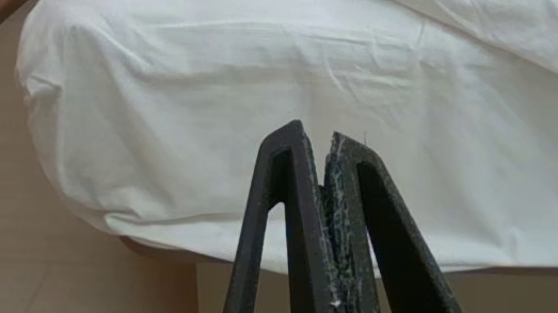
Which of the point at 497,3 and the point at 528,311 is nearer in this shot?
the point at 497,3

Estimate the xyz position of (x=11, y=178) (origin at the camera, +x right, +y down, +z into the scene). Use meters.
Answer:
(-0.558, 0.048, 1.431)

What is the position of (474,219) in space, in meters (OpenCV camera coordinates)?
(0.204, 0.068, 0.721)

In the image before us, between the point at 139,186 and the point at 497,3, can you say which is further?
the point at 139,186

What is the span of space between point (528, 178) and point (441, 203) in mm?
91

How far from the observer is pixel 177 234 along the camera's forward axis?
29.28 inches

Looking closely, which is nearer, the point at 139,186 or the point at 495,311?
the point at 139,186

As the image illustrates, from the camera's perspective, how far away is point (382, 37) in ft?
2.19

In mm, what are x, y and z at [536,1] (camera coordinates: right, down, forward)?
(230, -138, 625)

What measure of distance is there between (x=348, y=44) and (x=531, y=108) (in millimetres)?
189

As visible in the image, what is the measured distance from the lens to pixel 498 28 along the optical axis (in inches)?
25.26

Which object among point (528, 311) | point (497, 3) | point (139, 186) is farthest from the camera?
point (528, 311)

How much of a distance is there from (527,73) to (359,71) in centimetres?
15.7

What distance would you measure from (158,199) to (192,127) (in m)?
0.09

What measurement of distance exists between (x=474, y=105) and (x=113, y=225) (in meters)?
0.41

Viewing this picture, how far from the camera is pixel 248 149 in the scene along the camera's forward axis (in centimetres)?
70.1

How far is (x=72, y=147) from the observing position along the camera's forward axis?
0.75 m

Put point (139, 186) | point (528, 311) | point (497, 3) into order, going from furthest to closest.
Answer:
1. point (528, 311)
2. point (139, 186)
3. point (497, 3)

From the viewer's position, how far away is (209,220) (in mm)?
743

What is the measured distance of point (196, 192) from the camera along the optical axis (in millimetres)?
731

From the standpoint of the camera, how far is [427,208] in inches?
28.33

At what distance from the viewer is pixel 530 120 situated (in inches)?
26.84

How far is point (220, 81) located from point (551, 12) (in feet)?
1.03
